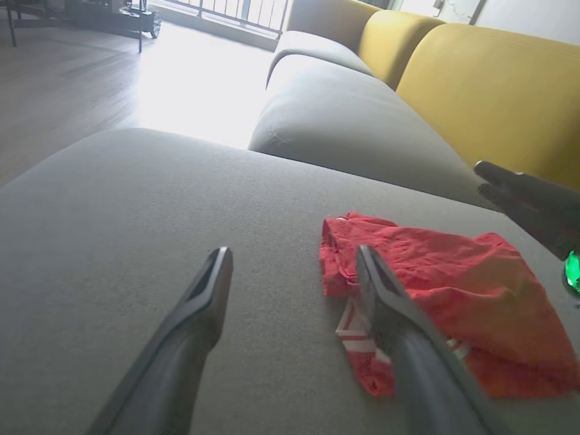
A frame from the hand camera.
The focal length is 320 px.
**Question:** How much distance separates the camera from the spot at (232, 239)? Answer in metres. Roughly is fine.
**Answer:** 0.30

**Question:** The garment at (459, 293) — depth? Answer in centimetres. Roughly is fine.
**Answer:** 24

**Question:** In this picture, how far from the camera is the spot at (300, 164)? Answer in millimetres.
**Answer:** 472

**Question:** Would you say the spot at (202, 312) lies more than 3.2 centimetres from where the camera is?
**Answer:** Yes

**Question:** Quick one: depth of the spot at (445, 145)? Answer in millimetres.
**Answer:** 830

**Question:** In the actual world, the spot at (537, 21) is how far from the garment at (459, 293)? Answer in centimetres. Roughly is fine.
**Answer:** 144

